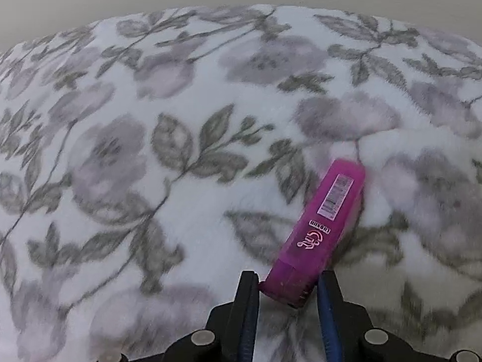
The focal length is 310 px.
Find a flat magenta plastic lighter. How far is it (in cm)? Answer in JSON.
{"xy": [319, 231], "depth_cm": 13.3}
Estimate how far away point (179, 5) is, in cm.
27.2
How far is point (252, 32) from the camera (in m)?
0.227
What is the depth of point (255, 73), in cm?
20.3
